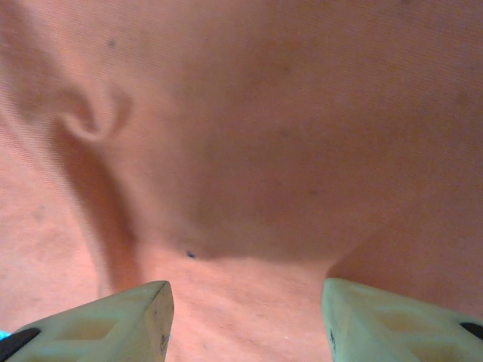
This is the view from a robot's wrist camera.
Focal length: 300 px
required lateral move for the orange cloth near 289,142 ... Right.
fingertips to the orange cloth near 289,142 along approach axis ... 0.011 m.
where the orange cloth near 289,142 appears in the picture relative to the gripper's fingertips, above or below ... Above.
